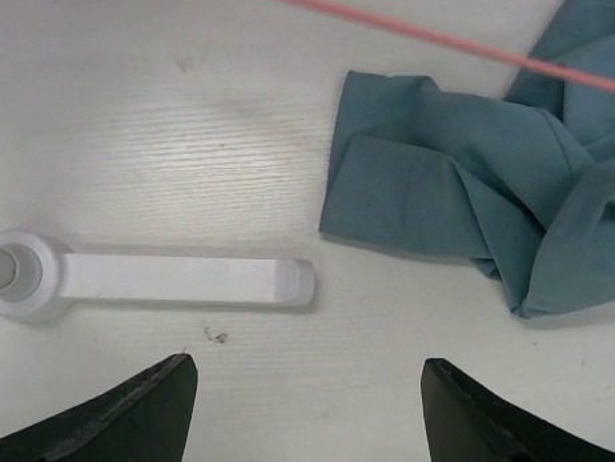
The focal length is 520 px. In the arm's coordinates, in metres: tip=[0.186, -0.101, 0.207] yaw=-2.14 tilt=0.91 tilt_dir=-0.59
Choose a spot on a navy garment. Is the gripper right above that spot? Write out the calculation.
Navy garment: at (583, 193)
Going straight down, the gripper lands at: (309, 341)
Offset right in the image ≈ 0.137 m
Offset up in the image ≈ 0.078 m
Image right, in the arm's axes = (cos(yaw), sin(yaw)) = (cos(-2.14), sin(-2.14)) = (-0.539, -0.842)
Image up, in the arm's axes = (-sin(yaw), cos(yaw)) = (0.842, -0.539)
Move = offset right × image right + offset up × image up = 0.137 × (-0.539, -0.842) + 0.078 × (0.842, -0.539) = (-0.008, -0.157) m
New position = tip + move = (0.186, -0.101) + (-0.008, -0.157) = (0.178, -0.258) m
Distance to move = √((-0.008)² + (-0.157)²) = 0.157 m
Lined up (within 0.02 m)? 0.157 ≥ 0.02, so no
